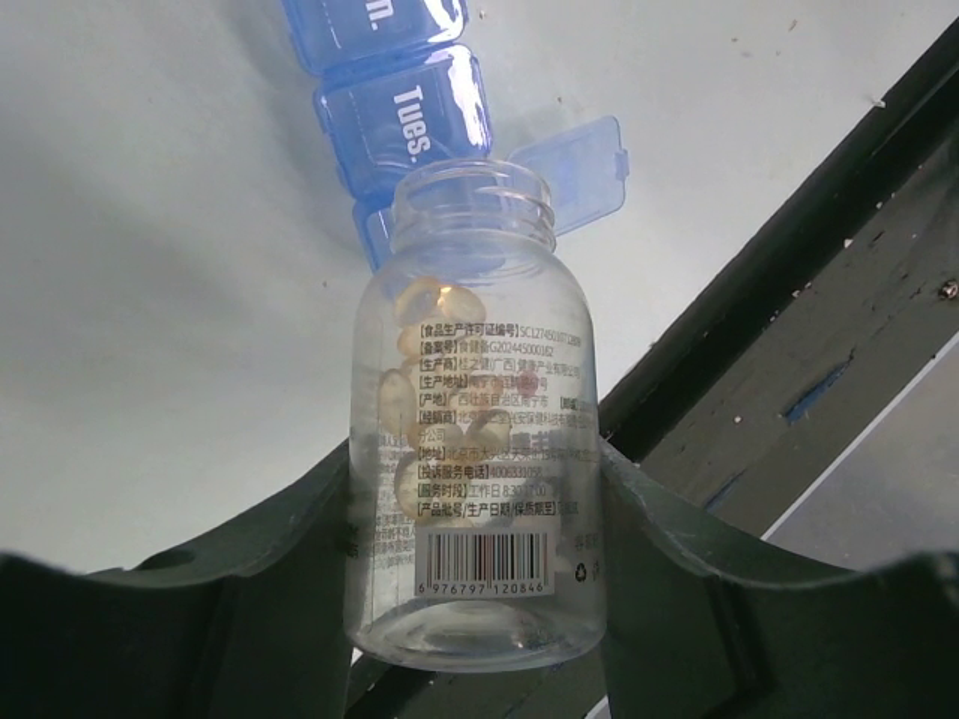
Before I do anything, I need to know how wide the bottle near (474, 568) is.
Around 49 millimetres
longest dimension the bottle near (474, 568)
Around 97 millimetres
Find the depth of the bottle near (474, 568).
Around 97 millimetres
